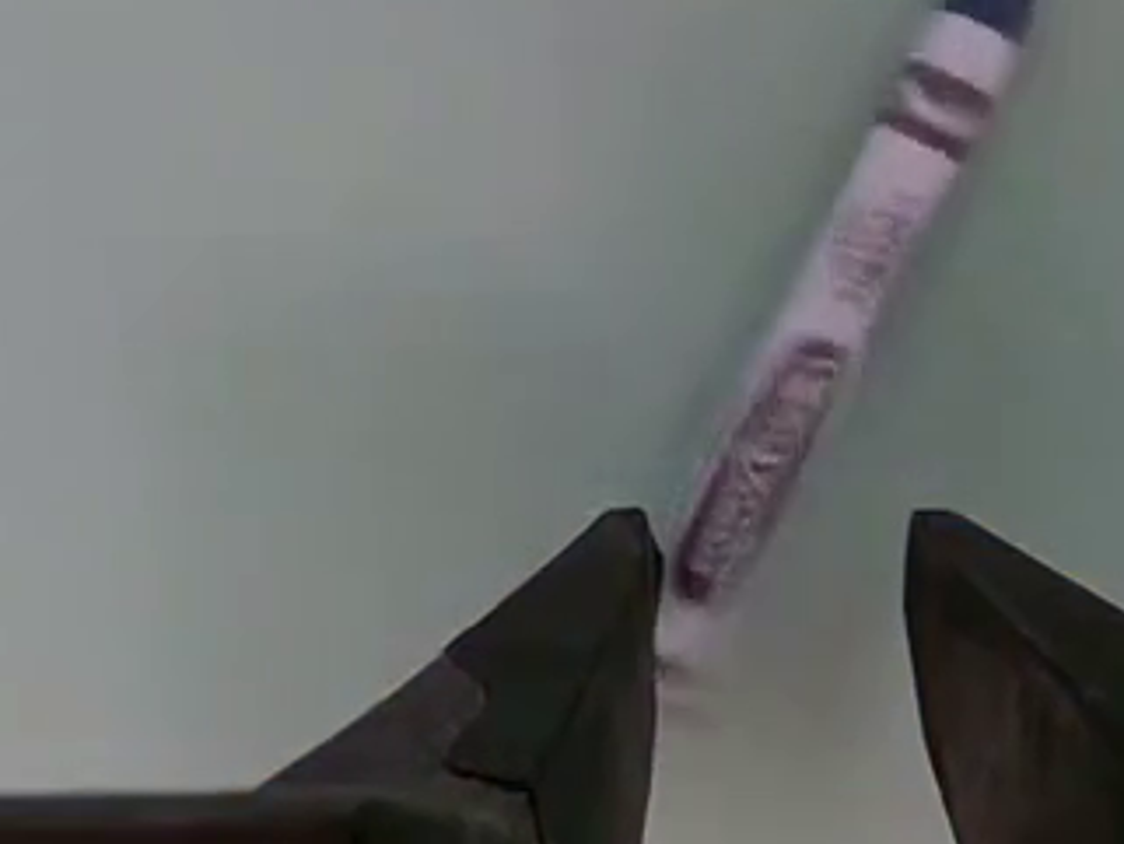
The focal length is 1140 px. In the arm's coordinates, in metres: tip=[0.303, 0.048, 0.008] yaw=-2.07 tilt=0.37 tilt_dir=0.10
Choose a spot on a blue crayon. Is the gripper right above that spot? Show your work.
Blue crayon: pixel (849, 306)
Spot straight below the gripper: (780, 568)
Gap right in the image ≈ 0.007 m
Gap up in the image ≈ 0.024 m
Image right, in the arm's axes = (cos(yaw), sin(yaw)) = (cos(-2.07), sin(-2.07)) = (-0.479, -0.878)
Image up, in the arm's axes = (-sin(yaw), cos(yaw)) = (0.878, -0.479)
Move = gap right * image right + gap up * image up = 0.007 * (-0.479, -0.878) + 0.024 * (0.878, -0.479) = (0.018, -0.018) m
New position = tip + move = (0.303, 0.048) + (0.018, -0.018) = (0.321, 0.030) m
Distance to move = sqrt(0.018^2 + (-0.018)^2) = 0.025 m
Lined up (within 0.02 m)? 0.025 >= 0.02, so no
